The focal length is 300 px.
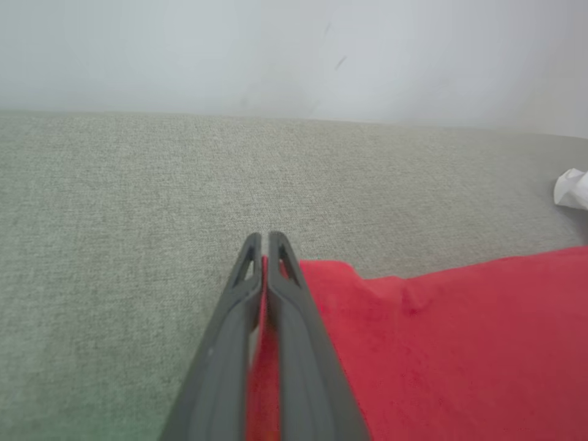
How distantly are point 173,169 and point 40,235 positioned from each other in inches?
3.03

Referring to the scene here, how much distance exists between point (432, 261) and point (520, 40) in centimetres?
48.3

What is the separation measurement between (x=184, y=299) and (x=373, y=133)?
0.239 meters

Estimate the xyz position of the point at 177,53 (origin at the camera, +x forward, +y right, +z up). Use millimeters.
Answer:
(322, -129, 186)

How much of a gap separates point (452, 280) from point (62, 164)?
0.223 meters

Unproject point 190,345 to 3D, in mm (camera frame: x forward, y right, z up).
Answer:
(108, -39, -48)

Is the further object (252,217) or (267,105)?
(267,105)

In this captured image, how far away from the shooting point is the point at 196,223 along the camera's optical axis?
14.8 centimetres

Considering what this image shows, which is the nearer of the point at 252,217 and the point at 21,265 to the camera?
the point at 21,265

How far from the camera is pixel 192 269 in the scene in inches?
5.11

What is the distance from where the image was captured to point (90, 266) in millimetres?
116

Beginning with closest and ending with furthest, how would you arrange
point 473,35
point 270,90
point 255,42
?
1. point 255,42
2. point 270,90
3. point 473,35

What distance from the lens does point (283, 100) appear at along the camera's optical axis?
412mm

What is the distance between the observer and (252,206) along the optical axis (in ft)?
0.556

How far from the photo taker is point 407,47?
1.366ft

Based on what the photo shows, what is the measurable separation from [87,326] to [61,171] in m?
0.096

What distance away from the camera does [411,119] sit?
0.515 m

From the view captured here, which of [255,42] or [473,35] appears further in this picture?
[473,35]

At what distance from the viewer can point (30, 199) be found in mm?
130

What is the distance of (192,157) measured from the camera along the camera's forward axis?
0.188m

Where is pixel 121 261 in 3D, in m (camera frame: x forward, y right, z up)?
(0.122, -0.075, -0.018)

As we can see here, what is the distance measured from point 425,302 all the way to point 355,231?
5.3cm

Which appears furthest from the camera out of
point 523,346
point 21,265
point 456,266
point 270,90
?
point 270,90
